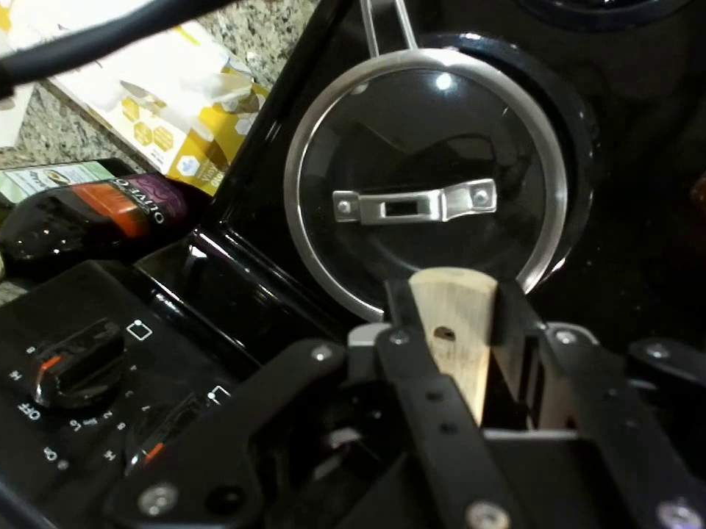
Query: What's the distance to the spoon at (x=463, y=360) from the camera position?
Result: 17 centimetres
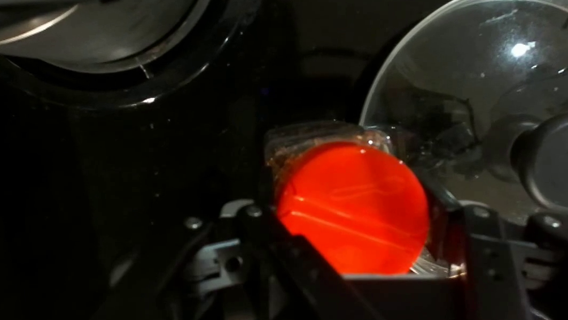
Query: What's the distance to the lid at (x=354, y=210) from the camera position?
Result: 14 centimetres
